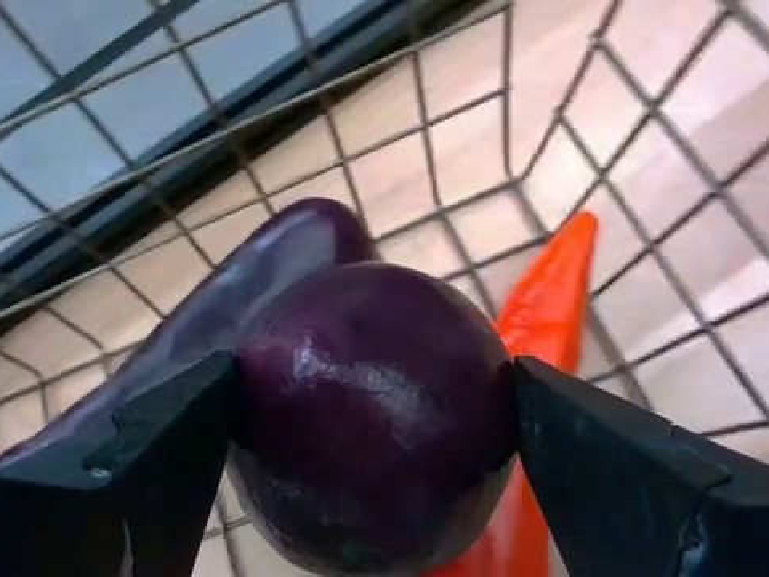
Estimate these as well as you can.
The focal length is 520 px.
How much space is there between your fingertips and the orange-red pointed vegetable located at (545, 305)? No need to be exact.
=> Approximately 8 centimetres.
Tell me how far the end effector's fingertips are from the purple eggplant located at (366, 419). No need to be exact.
=> About 2 centimetres.
